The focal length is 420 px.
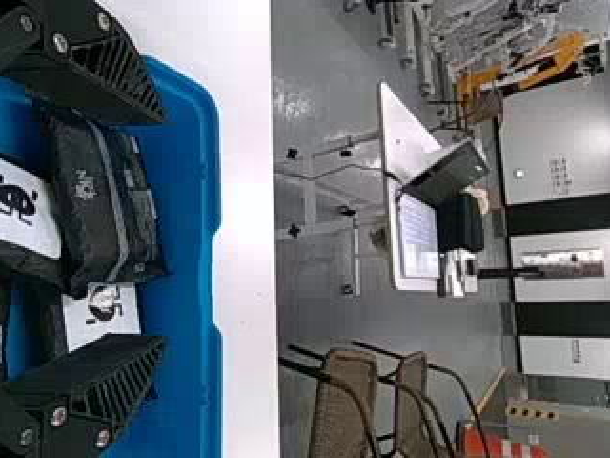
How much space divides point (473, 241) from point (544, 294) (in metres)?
7.73

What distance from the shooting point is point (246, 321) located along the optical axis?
48.3cm

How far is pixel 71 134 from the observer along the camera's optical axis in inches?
11.37

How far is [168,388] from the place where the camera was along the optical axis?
0.34m

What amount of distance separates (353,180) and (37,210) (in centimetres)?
249.6

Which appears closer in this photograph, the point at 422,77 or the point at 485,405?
the point at 422,77

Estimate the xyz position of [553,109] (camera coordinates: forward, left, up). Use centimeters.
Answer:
(740.4, -454.6, 218.0)

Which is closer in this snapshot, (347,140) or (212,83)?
(212,83)

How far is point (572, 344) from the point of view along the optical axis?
7.62 m

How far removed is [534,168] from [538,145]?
42.4 centimetres

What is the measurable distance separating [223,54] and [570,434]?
7954mm

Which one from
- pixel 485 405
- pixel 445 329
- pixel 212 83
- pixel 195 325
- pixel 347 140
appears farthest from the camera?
pixel 485 405

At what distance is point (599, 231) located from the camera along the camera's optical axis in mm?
7322

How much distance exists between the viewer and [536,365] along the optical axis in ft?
25.89

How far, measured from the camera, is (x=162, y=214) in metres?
0.36

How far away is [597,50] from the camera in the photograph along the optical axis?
5174mm

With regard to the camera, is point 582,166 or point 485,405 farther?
point 582,166

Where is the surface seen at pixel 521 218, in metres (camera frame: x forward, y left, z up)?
(7.909, -4.198, 0.204)

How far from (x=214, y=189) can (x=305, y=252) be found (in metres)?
1.73

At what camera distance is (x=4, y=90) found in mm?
288

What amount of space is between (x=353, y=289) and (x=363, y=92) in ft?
4.68

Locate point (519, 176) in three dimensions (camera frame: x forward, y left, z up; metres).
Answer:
(7.762, -4.086, 1.000)

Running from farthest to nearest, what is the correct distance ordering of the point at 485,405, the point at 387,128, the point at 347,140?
the point at 485,405, the point at 347,140, the point at 387,128
